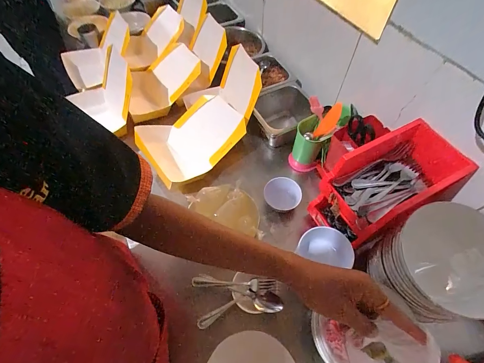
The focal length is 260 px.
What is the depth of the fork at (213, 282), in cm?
54.5
